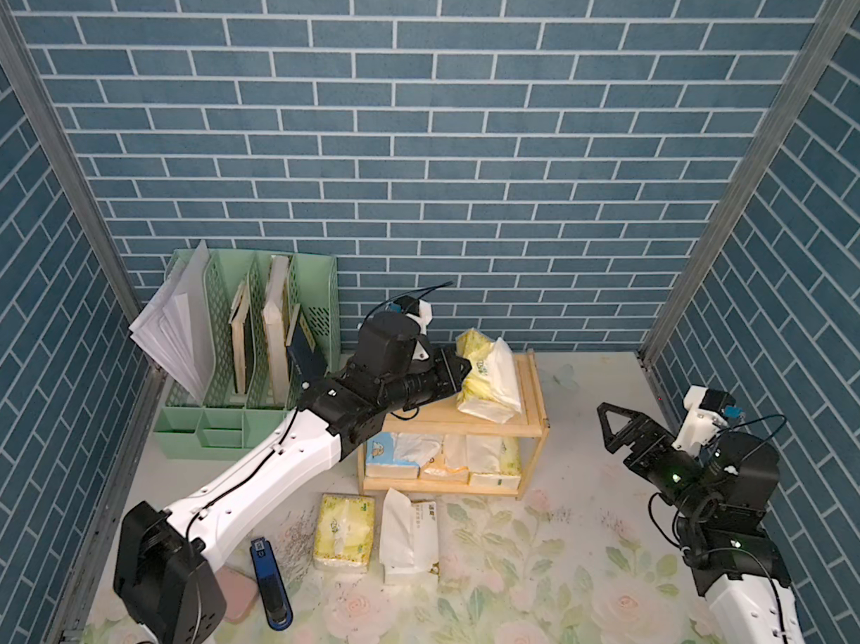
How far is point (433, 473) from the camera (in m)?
0.960
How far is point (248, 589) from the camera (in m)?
0.860
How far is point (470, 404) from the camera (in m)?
0.739
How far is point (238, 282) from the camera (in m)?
1.072
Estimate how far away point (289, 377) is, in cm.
105.9
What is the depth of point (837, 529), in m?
0.763
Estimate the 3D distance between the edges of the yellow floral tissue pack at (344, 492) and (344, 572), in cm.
14.1
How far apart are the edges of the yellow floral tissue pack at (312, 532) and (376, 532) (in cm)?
11.2
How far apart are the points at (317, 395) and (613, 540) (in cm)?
67.2
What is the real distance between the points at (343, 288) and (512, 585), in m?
0.676
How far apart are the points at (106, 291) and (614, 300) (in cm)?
109.8
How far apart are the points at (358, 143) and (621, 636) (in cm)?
93.1
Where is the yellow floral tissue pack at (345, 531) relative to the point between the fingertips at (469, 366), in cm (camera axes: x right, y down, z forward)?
-19.3, 27.9, 15.0
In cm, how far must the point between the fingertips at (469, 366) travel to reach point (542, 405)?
17.3
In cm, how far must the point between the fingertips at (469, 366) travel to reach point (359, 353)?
23.3
